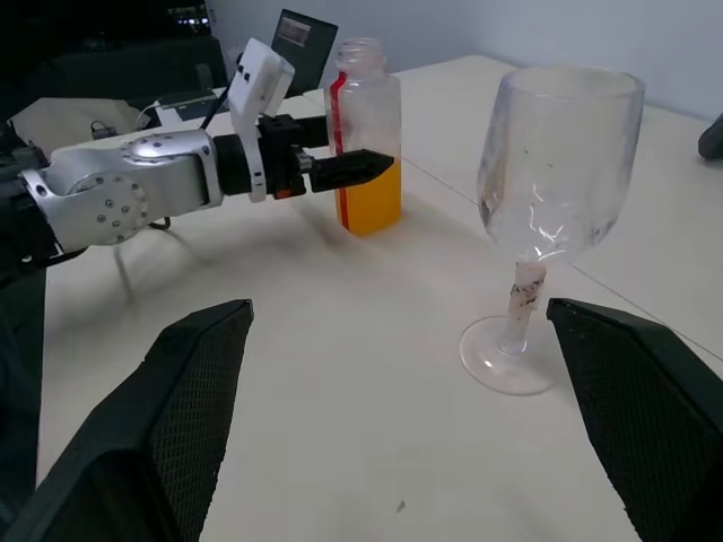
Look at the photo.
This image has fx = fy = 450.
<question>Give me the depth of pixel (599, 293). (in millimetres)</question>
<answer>About 335 millimetres.</answer>
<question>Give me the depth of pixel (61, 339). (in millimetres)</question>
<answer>About 330 millimetres.</answer>
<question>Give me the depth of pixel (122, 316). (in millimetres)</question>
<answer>About 346 millimetres.</answer>
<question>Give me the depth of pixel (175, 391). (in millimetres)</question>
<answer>About 64 millimetres.</answer>
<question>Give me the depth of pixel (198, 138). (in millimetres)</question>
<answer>About 345 millimetres.</answer>
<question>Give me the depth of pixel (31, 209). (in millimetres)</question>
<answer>About 292 millimetres.</answer>
